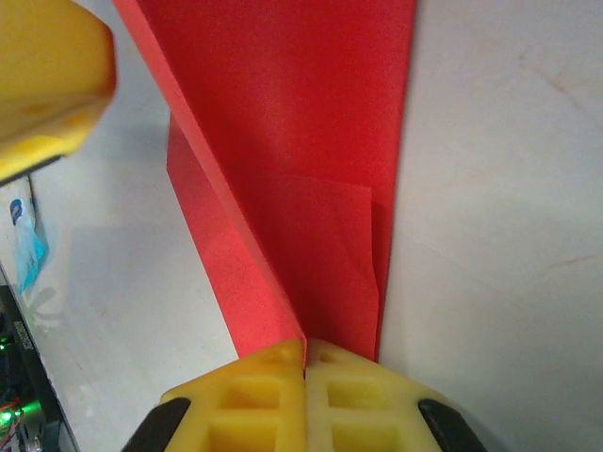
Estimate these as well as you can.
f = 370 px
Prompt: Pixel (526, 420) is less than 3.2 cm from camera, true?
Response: no

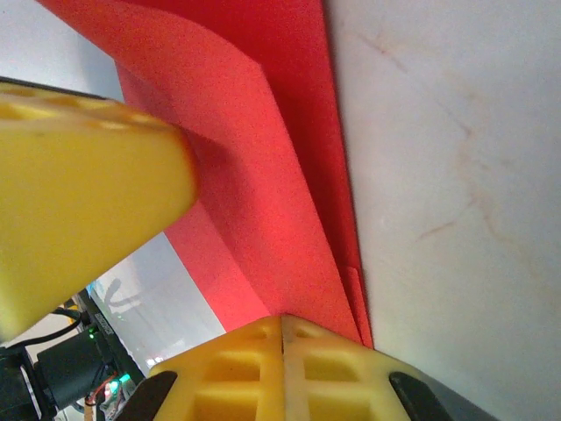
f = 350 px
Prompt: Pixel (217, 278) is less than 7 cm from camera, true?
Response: no

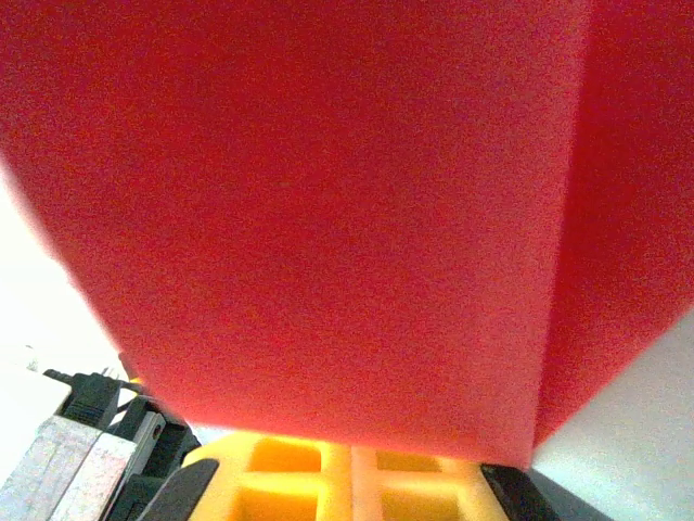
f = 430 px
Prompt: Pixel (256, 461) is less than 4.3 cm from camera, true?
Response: no

